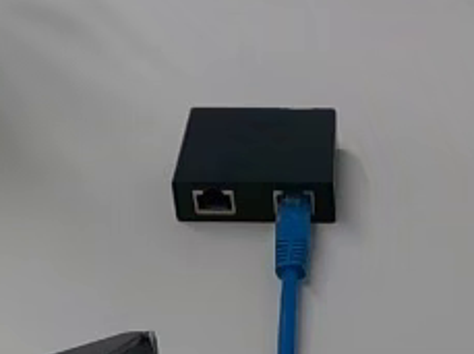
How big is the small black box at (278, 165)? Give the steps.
True size ≈ 5.4 cm
Opposite edges: (176, 165), (334, 165)
Apparent size = 334 − 176 = 158 px
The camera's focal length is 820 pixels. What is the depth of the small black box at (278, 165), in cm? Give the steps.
Distance = focal length × true size ÷ apparent size = 820 × 5.4 ÷ 158 = 28.0 cm
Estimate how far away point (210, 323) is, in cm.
25.5
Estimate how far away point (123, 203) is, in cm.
29.4
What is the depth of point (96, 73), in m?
0.352
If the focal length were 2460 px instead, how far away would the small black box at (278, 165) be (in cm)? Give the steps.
Distance = focal length × true size ÷ apparent size = 2460 × 5.4 ÷ 158 = 84.1 cm
